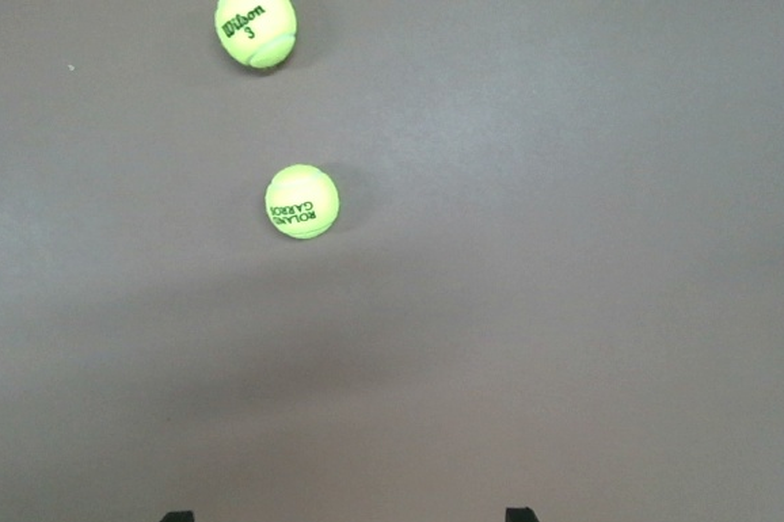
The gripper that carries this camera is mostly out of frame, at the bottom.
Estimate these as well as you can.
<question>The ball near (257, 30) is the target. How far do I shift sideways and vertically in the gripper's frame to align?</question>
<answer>left 9.4 cm, then up 27.4 cm</answer>
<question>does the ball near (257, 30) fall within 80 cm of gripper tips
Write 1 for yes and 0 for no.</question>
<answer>1</answer>
